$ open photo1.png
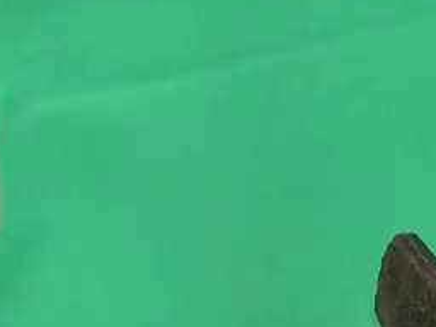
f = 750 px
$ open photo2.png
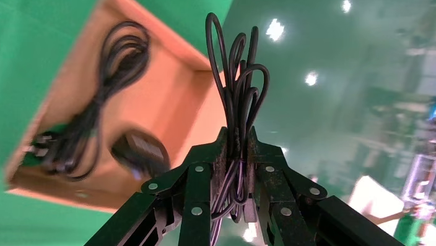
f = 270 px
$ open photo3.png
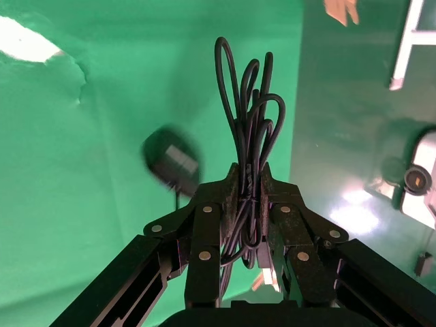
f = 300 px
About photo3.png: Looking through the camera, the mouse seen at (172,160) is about 35.9 cm away.
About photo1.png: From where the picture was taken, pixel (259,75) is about 44.3 cm away.
